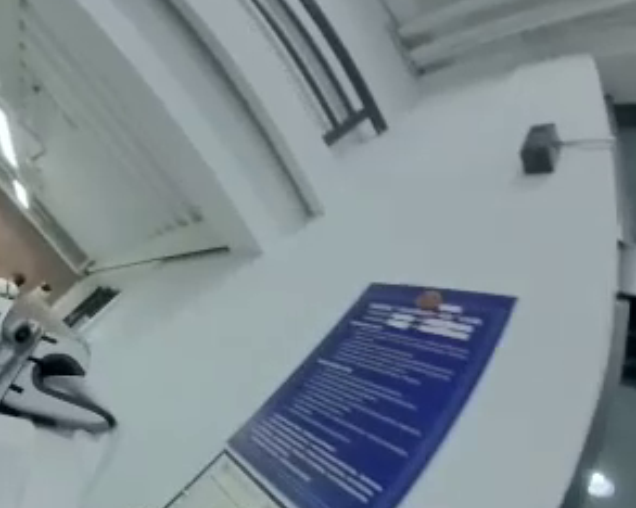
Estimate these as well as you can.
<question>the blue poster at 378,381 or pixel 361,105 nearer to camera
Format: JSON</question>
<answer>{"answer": "blue poster at 378,381"}</answer>
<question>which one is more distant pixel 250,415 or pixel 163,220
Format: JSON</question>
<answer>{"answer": "pixel 163,220"}</answer>
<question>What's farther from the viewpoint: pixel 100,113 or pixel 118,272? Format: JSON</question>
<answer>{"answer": "pixel 118,272"}</answer>
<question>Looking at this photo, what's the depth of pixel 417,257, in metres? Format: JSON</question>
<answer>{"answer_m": 0.79}</answer>
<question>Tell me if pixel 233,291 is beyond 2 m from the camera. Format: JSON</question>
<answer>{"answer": false}</answer>
